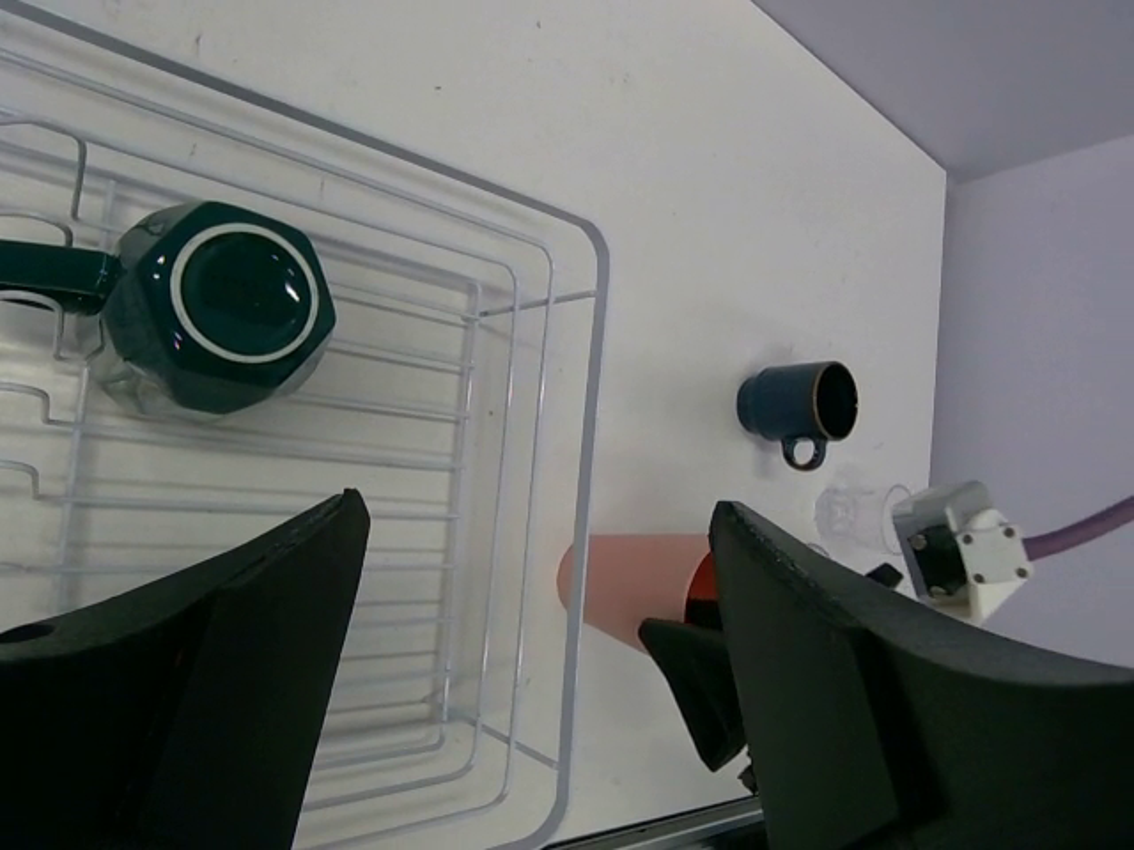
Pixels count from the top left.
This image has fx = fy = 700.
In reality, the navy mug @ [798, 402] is 8.0 cm wide.
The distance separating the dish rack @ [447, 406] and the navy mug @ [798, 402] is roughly 27.7 cm.
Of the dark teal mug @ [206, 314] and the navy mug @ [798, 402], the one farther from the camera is the navy mug.
